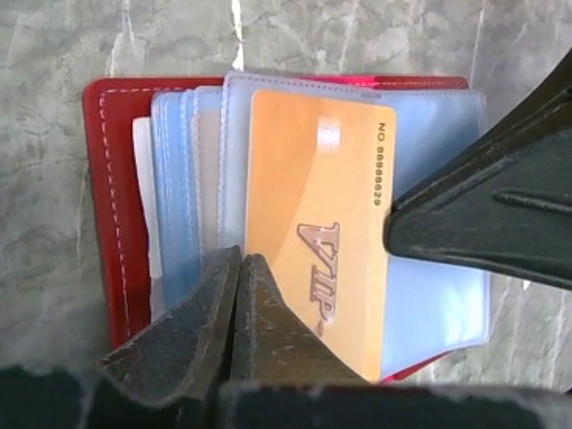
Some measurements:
Q: Tell me if the spot at <435, 272> is farther away than the spot at <237, 256>.
A: yes
Q: Tell me if the spot at <201, 311> is farther away than the spot at <473, 216>.
A: no
Q: Tell me if the spot at <94, 5> is farther away than the spot at <377, 312>.
A: no
Q: In this image, is the spot at <245, 142> over 29cm away from the camera?
A: no
